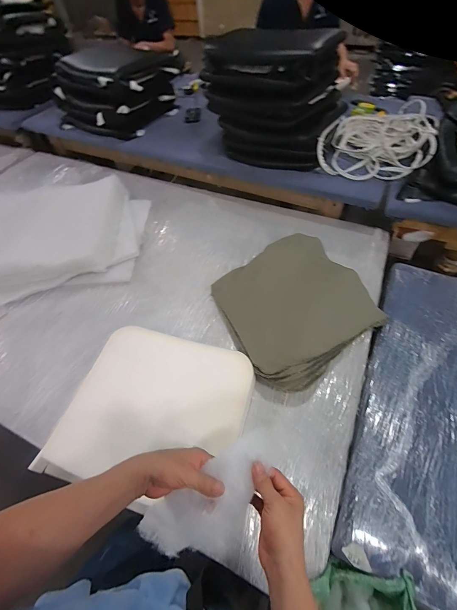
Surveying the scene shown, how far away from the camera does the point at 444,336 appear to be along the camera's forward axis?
32.48 inches

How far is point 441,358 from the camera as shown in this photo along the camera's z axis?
2.597 ft

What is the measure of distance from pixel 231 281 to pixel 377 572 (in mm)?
803

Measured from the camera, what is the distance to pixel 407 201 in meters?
1.011

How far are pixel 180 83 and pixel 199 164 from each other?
78.2 centimetres

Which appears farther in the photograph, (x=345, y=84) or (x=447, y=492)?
(x=345, y=84)

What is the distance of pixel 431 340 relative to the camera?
0.821m

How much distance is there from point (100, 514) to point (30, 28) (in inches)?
89.18

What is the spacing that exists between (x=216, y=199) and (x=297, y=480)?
3.747 ft

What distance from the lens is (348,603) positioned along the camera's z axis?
1.913 feet

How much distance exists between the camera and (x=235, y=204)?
4.155 feet

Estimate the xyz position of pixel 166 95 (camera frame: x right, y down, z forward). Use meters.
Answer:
(-0.330, -1.117, 1.480)

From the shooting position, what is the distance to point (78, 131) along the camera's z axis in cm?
146.6

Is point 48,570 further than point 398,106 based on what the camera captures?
No

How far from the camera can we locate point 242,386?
73.1 centimetres

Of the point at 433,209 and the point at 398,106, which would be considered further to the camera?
the point at 398,106

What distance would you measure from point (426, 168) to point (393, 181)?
0.348ft

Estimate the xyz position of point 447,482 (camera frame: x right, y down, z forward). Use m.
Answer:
(0.494, 0.402, 0.627)

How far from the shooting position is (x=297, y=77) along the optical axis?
3.084 feet

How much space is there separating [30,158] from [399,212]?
1888 millimetres

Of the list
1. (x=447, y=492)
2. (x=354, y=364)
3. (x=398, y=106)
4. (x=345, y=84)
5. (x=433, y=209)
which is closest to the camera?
(x=447, y=492)

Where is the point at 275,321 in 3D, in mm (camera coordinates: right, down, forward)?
(141, 49, 841)

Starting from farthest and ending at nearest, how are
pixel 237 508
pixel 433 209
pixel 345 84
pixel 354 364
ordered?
pixel 345 84, pixel 433 209, pixel 354 364, pixel 237 508
